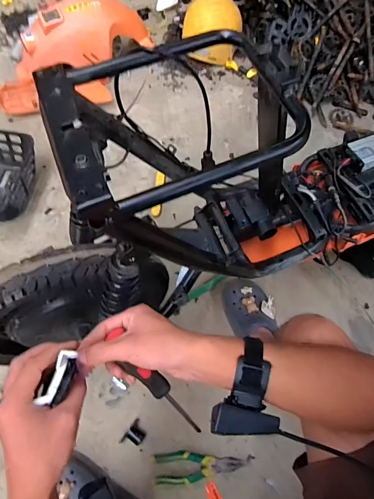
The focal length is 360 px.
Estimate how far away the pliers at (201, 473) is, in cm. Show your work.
Edges: (153, 459), (254, 459)
Real size across the view: about 22.1 cm
Size in pixels = 254 - 153 = 101 px
Distance from the camera = focal length * real size / size in pixels = 360 * 22.1 / 101 = 78.8 cm
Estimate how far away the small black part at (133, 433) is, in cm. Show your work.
Edges: (139, 418), (120, 443)
Real size across the view: about 7.0 cm
Size in pixels = sqrt((139 - 120)^2 + (443 - 418)^2) = 31 px
Distance from the camera = focal length * real size / size in pixels = 360 * 7.0 / 31 = 81.3 cm
